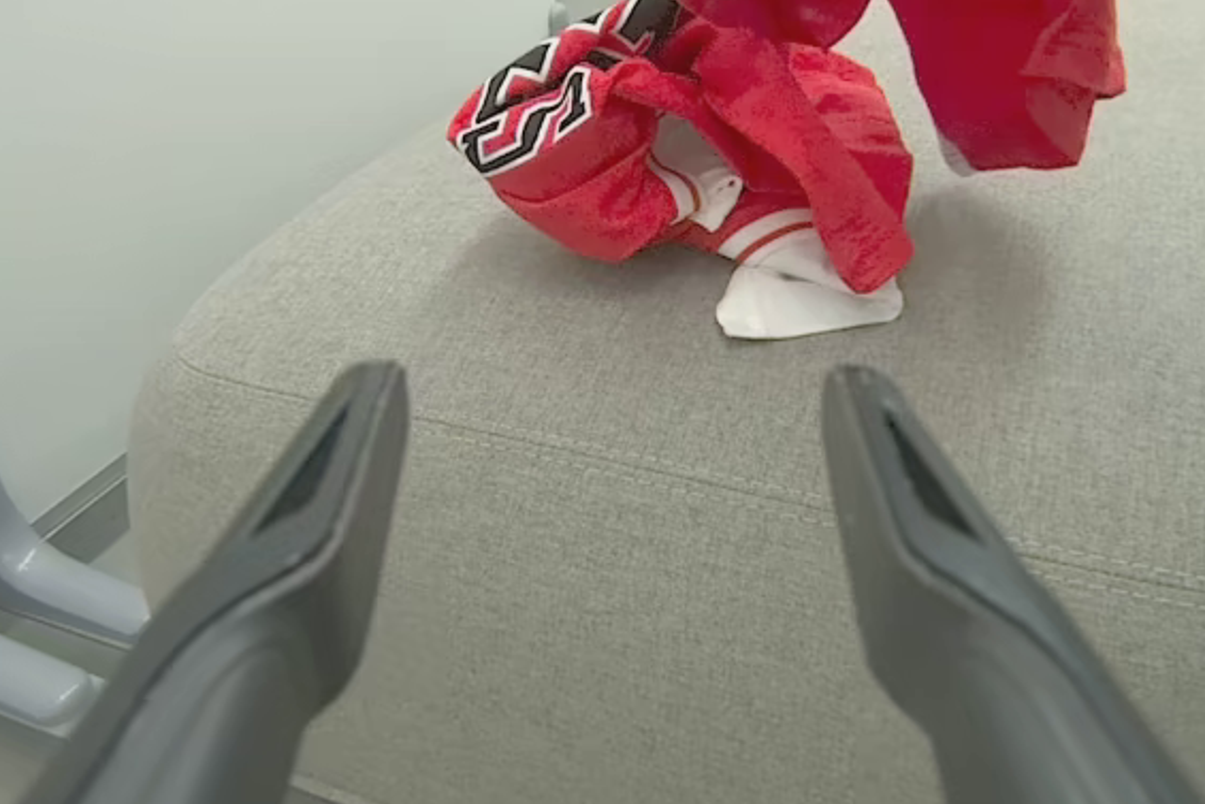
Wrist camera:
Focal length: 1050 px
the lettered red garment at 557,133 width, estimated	8.6cm
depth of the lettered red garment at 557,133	38.9cm
